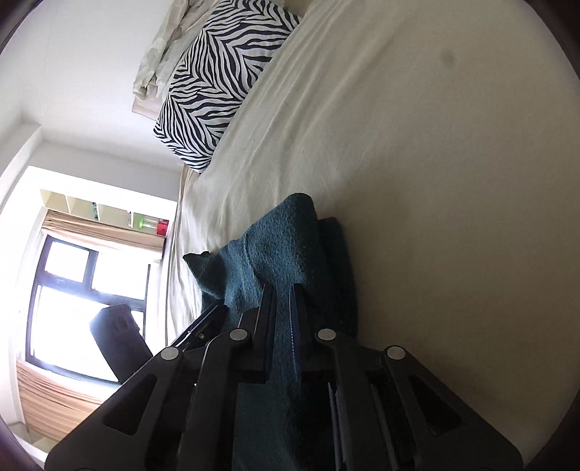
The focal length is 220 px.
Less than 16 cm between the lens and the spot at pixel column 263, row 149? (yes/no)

no

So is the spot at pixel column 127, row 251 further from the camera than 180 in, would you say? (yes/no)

no

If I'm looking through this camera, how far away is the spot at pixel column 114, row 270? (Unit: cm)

201.7 cm

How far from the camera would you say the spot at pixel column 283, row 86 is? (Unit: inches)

10.3 in

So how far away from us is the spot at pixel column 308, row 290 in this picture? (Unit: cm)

11.3 cm

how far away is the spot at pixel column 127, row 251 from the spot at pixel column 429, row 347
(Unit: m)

2.664 m

